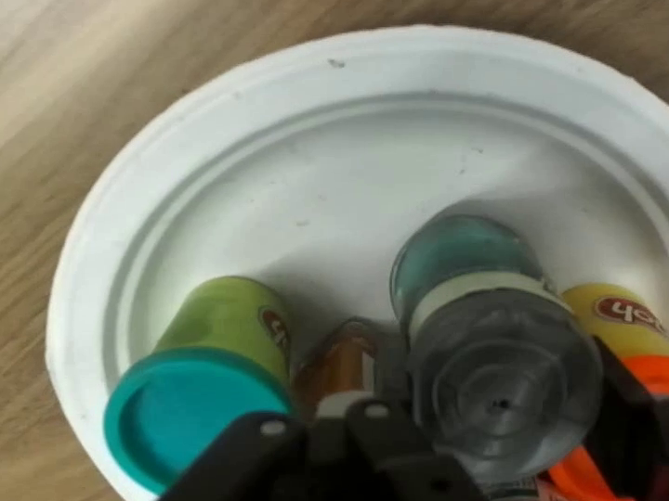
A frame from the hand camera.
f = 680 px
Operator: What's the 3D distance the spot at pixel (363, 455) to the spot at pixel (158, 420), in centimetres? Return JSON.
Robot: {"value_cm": 8.1}
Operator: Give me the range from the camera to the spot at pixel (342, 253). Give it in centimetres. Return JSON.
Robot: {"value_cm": 21.1}
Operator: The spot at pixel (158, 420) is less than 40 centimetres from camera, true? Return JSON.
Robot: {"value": true}
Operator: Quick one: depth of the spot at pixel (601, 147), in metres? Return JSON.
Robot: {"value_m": 0.179}
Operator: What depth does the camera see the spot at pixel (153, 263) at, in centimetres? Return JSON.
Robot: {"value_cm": 20.2}
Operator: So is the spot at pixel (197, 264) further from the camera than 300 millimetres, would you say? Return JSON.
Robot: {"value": false}
